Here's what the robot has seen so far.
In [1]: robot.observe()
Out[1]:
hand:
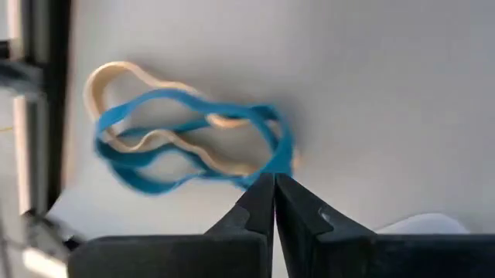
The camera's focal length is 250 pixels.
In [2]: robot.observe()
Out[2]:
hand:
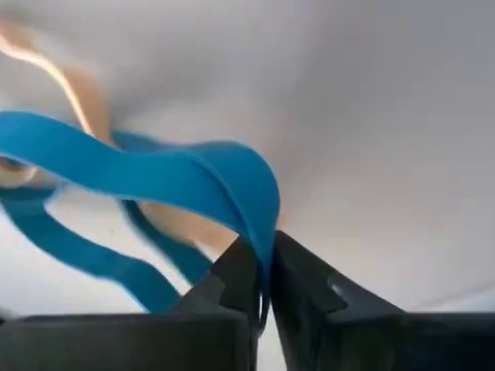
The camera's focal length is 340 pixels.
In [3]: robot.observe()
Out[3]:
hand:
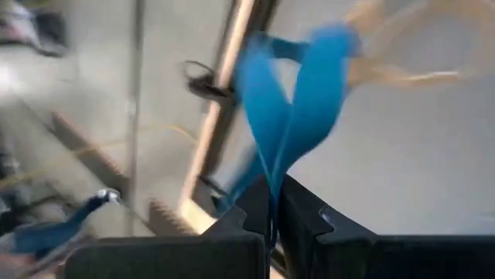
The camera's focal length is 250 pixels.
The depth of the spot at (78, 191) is 352 cm.
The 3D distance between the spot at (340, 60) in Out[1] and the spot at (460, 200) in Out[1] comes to 13 cm.
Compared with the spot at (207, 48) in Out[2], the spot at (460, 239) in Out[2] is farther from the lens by 3 cm.
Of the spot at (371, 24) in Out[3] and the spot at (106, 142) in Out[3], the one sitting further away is the spot at (106, 142) in Out[3].
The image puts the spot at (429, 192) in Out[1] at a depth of 17 cm.
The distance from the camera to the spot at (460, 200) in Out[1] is 17 cm.
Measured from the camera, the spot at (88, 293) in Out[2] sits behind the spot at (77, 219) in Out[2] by 4 cm.
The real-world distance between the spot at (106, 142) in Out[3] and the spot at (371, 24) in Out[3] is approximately 282 cm.
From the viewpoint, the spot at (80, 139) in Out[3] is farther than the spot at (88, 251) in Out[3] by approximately 282 cm.
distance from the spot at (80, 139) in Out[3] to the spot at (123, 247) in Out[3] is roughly 341 cm
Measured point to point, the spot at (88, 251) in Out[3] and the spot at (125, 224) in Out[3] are 353 cm apart.
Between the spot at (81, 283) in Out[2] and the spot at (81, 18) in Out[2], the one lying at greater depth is the spot at (81, 283) in Out[2].
